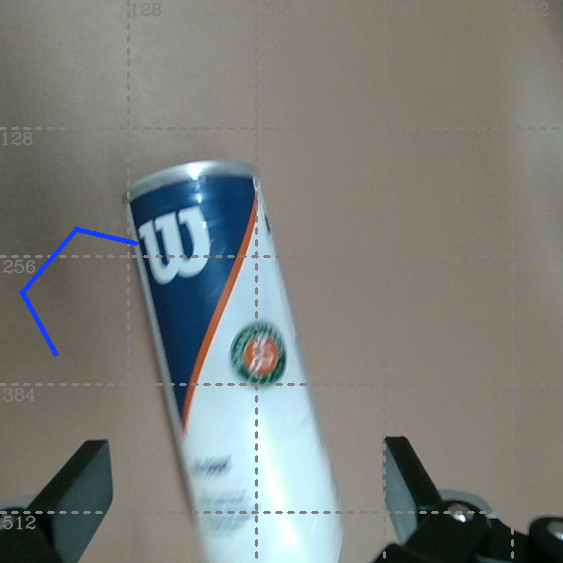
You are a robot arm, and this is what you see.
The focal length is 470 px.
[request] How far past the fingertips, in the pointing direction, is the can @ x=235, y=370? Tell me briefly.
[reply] 3.3 cm from the fingertips.
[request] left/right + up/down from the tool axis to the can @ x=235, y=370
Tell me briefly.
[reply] Translate 0.7 cm left and 1.7 cm up.
